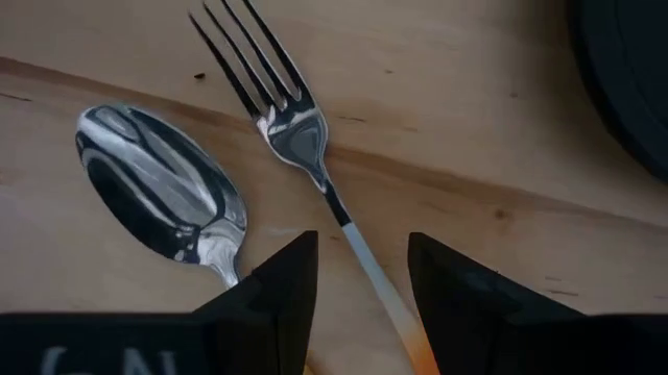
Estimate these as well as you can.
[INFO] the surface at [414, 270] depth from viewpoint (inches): 3.8
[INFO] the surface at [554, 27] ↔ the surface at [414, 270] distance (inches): 3.4
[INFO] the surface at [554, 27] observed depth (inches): 4.1
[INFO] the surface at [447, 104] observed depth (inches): 4.3
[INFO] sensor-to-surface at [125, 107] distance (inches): 3.9
